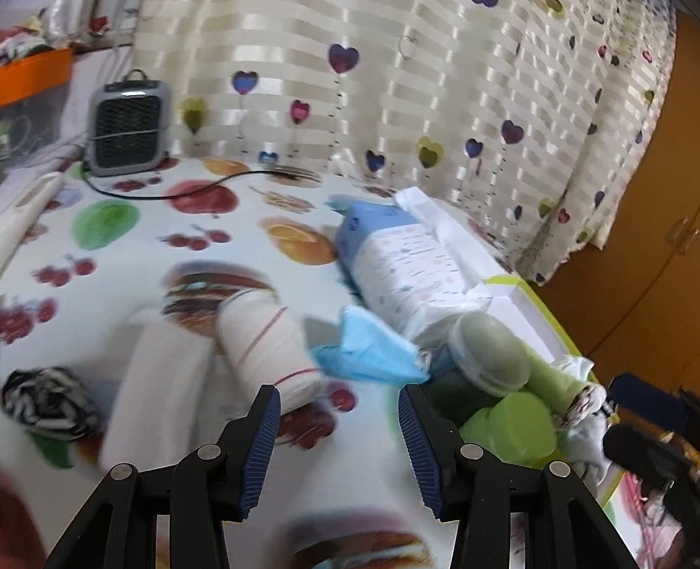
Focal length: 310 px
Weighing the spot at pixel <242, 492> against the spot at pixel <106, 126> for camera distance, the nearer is the spot at pixel <242, 492>.
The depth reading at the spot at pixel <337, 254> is 12.7 in.
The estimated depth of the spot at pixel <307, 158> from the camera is 22.9 in.
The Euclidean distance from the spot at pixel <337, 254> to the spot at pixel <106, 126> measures 13.7 in.
